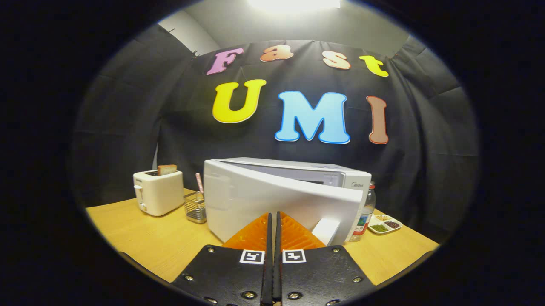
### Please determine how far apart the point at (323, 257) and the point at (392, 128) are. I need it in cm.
82.7

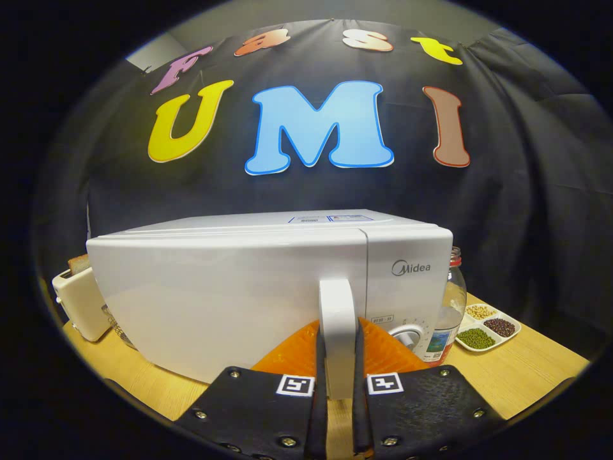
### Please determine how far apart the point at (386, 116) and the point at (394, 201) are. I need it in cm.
24.9

